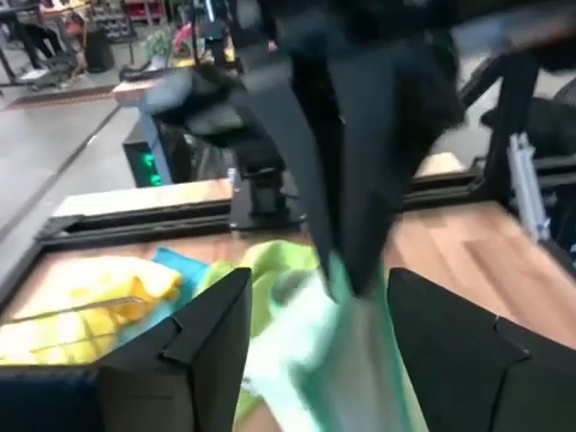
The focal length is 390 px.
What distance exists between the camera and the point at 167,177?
1.844 metres

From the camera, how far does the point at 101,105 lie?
4414mm

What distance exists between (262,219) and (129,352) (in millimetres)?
545

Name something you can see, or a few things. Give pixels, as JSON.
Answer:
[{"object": "green cloth", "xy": [324, 348]}]

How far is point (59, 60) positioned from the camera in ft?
16.441

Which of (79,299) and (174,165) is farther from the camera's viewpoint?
(174,165)

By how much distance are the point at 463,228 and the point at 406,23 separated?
490 mm

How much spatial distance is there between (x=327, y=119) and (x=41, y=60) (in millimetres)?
6046

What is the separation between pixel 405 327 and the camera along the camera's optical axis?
9.4cm

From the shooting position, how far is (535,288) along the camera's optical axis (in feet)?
1.508

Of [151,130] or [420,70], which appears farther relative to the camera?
[151,130]

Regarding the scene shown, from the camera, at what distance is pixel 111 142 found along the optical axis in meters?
3.458

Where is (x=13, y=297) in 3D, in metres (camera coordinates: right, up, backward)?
(-0.384, -0.113, -0.540)

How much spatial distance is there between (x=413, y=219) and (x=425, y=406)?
54.7cm

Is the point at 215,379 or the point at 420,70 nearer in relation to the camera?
the point at 215,379

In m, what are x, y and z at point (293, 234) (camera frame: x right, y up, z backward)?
(0.008, -0.029, -0.599)

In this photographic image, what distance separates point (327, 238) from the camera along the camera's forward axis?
0.456 ft

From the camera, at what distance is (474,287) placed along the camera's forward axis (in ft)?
1.548
